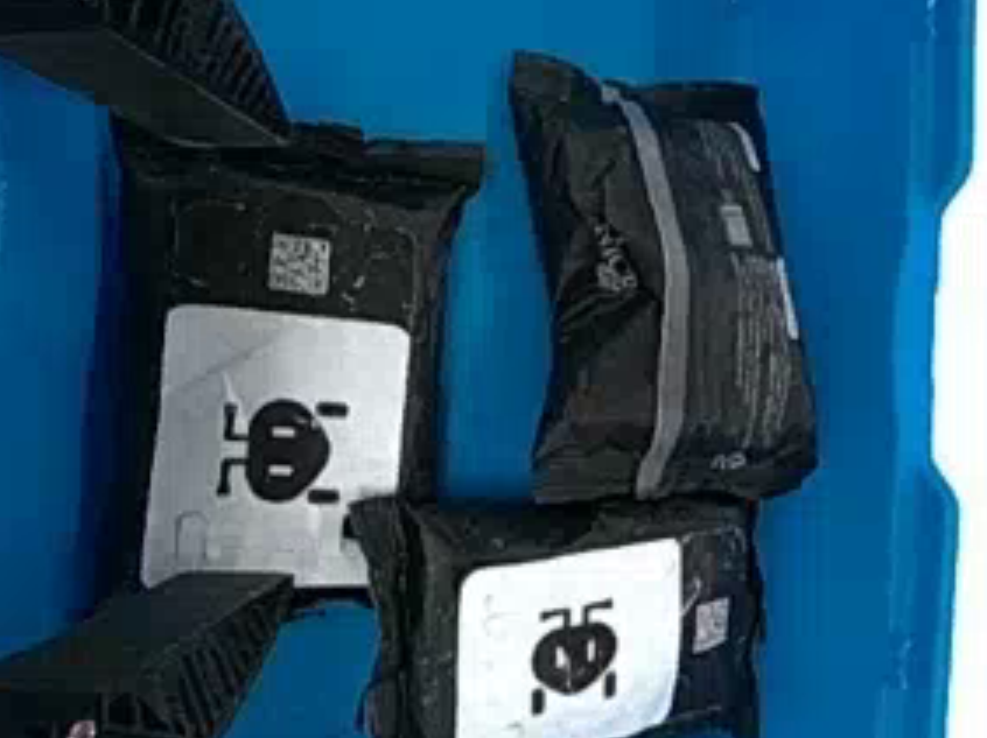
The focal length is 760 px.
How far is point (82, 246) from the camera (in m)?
0.18
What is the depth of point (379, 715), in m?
0.18
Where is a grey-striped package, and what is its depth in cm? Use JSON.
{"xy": [726, 288], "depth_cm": 21.6}
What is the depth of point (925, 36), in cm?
21.6
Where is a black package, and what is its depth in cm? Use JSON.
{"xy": [428, 288], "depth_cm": 19.9}
